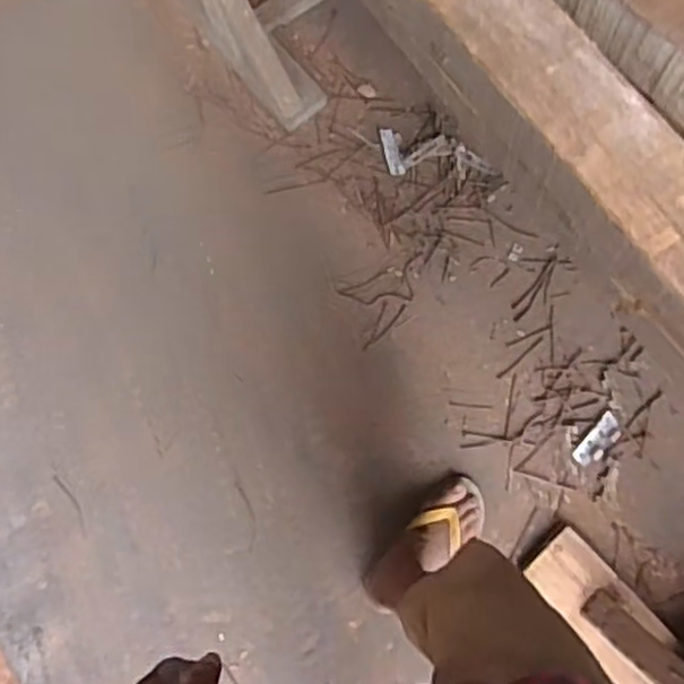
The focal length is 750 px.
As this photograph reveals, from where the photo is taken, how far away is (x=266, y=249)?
4.520ft

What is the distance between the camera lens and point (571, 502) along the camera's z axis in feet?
4.22

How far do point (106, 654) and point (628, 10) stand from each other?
123.0cm

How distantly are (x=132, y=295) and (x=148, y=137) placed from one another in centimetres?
31.7

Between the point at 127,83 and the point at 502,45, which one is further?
the point at 127,83

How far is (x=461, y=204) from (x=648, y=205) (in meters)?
0.92

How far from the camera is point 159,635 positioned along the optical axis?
51.48 inches

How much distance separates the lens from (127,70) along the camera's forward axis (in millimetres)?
1451

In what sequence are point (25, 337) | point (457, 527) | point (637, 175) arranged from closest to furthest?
1. point (637, 175)
2. point (457, 527)
3. point (25, 337)

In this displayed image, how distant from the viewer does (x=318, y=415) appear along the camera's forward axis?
1.34m

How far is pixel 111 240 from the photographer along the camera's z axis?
1435 mm

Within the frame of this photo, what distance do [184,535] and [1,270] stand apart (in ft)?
2.03

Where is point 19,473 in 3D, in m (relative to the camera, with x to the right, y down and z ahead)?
(-0.580, 0.227, 1.376)

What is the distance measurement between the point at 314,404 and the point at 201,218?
409 mm

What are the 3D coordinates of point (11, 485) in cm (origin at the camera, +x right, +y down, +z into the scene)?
(-59.2, 24.8, 137.3)

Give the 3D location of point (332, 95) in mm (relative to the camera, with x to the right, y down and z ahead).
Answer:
(-18, -486, 1409)

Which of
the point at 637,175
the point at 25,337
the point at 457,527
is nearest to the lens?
the point at 637,175

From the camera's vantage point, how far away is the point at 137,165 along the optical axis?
1.43m

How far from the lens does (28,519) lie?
136.1 centimetres

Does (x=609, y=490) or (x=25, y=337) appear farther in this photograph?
(x=25, y=337)

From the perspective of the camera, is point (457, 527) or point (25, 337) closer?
point (457, 527)

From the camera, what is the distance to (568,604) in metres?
1.22

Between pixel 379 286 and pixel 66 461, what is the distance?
2.119ft
